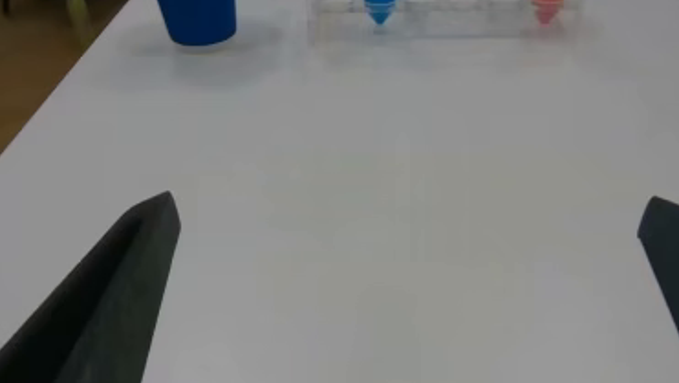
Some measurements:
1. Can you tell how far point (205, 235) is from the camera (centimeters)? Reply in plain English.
The distance from the camera to point (205, 235) is 33.6 centimeters.
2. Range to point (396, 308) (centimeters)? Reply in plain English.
In camera coordinates, point (396, 308) has a depth of 28.8 centimeters.
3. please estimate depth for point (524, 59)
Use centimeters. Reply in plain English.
From where the picture was taken, point (524, 59) is about 49.5 centimeters away.
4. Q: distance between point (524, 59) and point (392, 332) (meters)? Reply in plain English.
A straight line from point (524, 59) to point (392, 332) would be 0.309 meters long.
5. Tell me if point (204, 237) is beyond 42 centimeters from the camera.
No
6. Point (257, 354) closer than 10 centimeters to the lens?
No
